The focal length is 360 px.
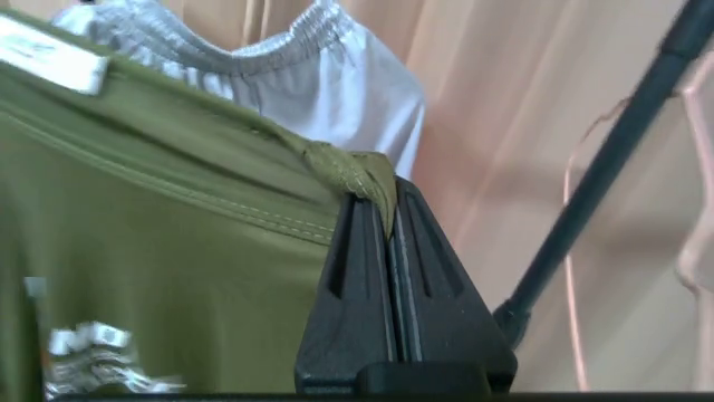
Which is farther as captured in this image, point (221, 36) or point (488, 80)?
point (221, 36)

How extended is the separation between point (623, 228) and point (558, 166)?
0.345ft

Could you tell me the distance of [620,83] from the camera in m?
0.37

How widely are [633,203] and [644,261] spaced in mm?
79

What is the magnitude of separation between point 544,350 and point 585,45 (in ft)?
1.42

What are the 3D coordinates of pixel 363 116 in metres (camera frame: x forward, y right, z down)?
(0.513, 0.011, -0.120)

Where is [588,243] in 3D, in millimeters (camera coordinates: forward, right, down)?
(455, 295, 54)

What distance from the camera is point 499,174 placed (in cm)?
47.2

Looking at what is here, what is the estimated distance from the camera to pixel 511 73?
1.361 ft

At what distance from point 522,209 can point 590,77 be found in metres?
0.17

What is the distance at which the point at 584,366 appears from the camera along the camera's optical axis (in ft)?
1.74

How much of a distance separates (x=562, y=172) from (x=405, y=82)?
22.6 cm

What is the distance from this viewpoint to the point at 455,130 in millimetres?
473

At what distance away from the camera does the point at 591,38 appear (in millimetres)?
366

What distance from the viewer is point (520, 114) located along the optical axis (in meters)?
0.43

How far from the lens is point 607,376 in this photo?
516 millimetres

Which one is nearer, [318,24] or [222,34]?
[318,24]

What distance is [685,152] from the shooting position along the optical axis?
36.8 cm

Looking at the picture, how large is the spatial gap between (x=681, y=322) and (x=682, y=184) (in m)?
0.18

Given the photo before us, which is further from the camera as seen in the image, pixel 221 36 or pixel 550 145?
pixel 221 36

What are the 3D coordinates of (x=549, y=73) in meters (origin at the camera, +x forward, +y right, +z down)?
(0.397, 0.215, -0.142)
